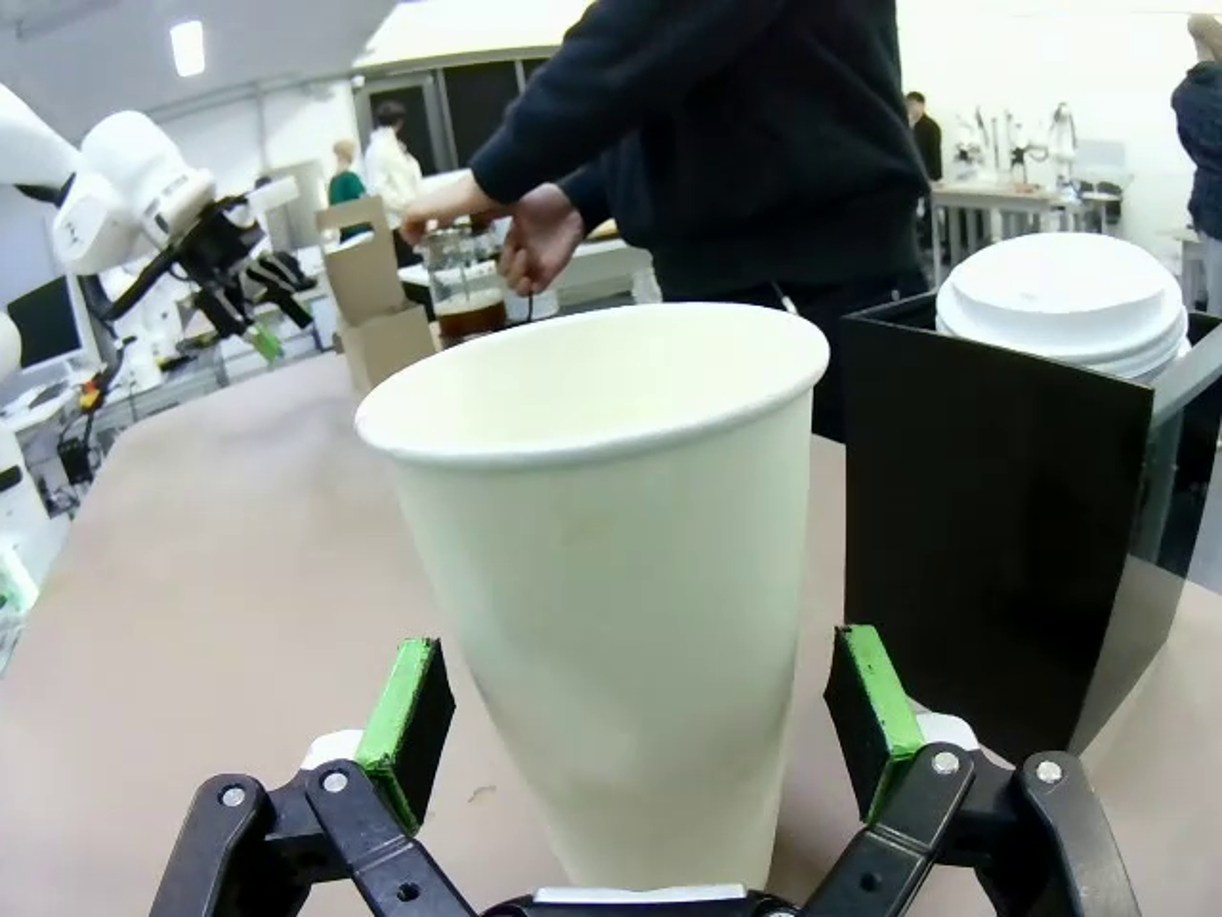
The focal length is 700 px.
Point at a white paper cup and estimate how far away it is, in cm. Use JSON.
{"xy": [611, 575], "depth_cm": 9.5}
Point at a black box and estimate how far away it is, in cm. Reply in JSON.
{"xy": [993, 518], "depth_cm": 18.8}
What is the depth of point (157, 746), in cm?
27.3
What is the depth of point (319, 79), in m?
5.272
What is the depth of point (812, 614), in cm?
30.5
